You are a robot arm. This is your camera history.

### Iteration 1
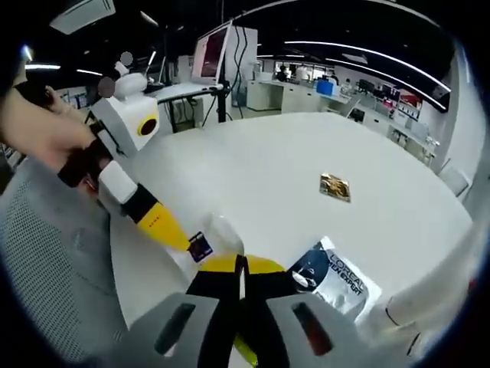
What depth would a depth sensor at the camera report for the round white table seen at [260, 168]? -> 31.0 centimetres
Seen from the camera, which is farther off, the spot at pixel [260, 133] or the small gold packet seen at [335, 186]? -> the spot at pixel [260, 133]
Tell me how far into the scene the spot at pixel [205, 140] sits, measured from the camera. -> 41.2 centimetres

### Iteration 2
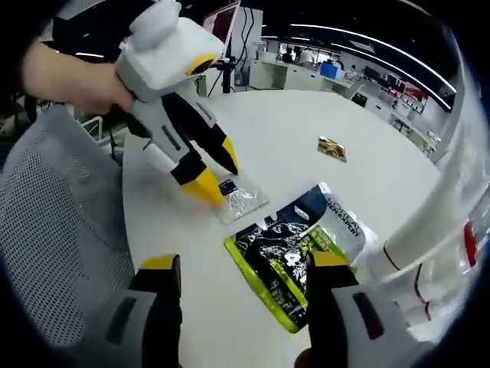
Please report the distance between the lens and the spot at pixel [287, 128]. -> 34.0 centimetres
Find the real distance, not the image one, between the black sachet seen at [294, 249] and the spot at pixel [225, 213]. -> 8.6 centimetres
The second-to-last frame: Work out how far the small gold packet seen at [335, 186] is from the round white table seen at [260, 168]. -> 15.2 centimetres
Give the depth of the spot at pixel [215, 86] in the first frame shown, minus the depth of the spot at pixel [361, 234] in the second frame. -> 28.3 centimetres
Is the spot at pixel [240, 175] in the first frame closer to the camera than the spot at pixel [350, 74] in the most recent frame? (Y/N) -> Y
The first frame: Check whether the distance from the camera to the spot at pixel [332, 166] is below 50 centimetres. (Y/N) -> Y
